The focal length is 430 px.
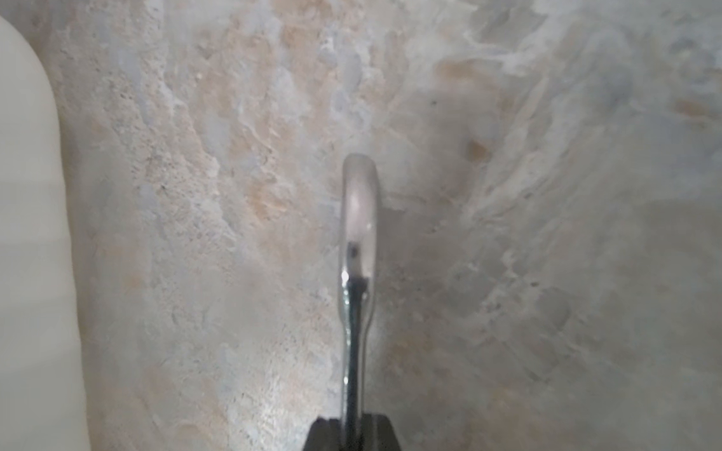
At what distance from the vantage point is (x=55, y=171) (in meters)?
0.134

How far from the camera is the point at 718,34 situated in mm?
80

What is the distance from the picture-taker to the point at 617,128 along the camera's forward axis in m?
0.088

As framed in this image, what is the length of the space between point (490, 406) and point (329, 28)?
93 mm

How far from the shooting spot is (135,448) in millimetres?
139

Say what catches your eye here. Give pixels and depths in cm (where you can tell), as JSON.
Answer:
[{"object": "table", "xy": [614, 84], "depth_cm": 8.7}, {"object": "wrench", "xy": [358, 237]}]

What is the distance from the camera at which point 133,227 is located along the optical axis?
13.3 cm

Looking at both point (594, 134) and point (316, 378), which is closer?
point (594, 134)

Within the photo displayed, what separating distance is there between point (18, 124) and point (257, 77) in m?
0.072

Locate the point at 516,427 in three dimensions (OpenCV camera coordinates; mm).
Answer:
(34, 41, 100)

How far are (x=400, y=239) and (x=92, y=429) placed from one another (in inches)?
4.77

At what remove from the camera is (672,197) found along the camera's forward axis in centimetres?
8.6

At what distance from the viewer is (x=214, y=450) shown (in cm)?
12.9

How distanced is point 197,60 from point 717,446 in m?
0.147

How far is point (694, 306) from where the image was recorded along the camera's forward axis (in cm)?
8.7

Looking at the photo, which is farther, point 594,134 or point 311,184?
point 311,184

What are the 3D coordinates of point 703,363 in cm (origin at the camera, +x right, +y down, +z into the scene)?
(6.6, 2.4, 8.7)
